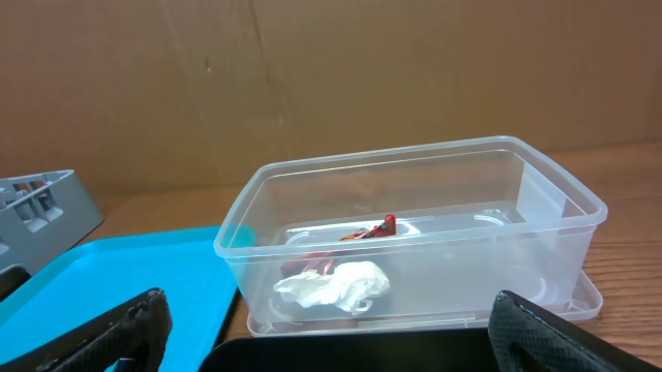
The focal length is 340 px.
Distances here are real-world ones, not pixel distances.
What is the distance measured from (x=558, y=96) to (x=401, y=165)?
334mm

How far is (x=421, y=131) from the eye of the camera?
23.44 inches

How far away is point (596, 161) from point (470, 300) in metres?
0.404

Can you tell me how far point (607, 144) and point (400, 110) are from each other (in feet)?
1.193

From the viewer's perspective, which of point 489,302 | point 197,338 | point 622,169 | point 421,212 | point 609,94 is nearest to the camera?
point 489,302

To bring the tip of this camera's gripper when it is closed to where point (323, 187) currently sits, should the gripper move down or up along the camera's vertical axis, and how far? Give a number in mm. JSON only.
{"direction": "up", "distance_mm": 31}

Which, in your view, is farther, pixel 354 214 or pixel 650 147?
pixel 650 147

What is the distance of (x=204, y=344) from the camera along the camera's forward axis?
1.046ft

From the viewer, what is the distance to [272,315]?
1.052ft

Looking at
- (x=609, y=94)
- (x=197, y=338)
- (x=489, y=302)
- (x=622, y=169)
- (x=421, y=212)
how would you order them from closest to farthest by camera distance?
1. (x=489, y=302)
2. (x=197, y=338)
3. (x=421, y=212)
4. (x=622, y=169)
5. (x=609, y=94)

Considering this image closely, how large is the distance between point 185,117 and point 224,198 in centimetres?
16.8

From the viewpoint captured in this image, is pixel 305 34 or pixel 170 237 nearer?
pixel 170 237

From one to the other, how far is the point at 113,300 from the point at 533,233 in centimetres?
45.1

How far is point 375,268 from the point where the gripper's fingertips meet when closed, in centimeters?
18.8

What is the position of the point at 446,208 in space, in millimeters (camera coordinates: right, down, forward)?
(157, 31, 446)

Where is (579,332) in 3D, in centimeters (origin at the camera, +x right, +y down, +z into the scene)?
(5.1, 3.0, 6.7)

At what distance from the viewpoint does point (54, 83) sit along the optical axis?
0.613 meters

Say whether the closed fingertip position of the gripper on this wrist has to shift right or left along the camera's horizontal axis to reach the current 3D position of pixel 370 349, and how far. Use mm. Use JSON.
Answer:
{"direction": "right", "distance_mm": 33}

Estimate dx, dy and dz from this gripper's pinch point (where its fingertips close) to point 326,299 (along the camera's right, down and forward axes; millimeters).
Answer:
(-1, 69, 208)

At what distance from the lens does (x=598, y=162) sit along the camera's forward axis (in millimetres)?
523

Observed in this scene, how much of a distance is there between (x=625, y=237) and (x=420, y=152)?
0.780ft

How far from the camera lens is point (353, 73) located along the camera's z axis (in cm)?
56.0

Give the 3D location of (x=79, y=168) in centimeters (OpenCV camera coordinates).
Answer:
(-52.0, -3.3, 69.5)

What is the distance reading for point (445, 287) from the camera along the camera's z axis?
11.45 inches

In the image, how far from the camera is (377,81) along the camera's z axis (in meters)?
0.562

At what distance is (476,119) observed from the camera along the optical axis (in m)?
0.577

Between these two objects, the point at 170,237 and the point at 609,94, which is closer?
the point at 170,237
